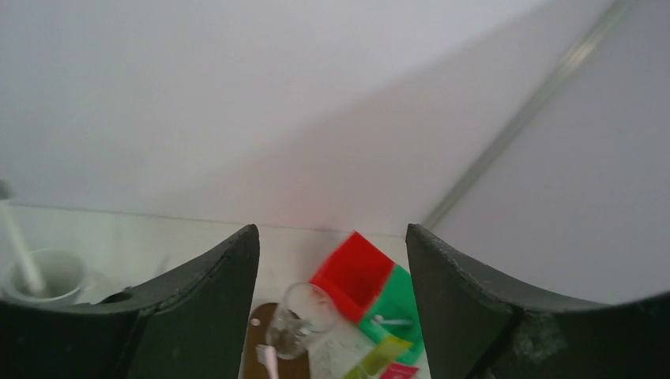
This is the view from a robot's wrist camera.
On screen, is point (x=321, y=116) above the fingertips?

yes

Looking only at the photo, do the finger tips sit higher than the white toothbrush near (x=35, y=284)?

yes

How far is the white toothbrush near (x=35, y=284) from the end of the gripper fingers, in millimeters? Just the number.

389

